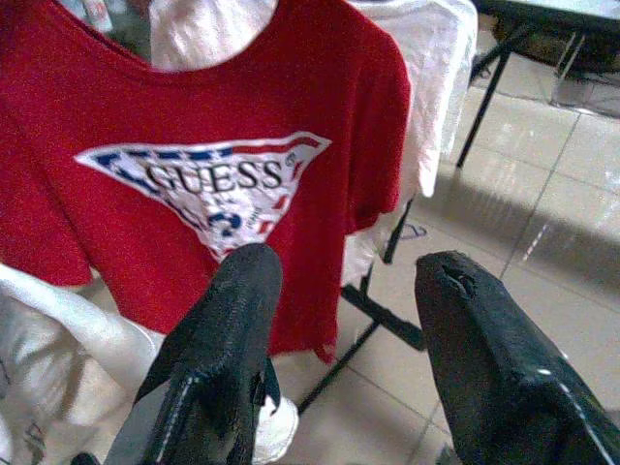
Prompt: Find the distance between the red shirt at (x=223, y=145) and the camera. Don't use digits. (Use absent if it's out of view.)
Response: thirty-six centimetres

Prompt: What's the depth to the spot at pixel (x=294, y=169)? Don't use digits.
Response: forty centimetres

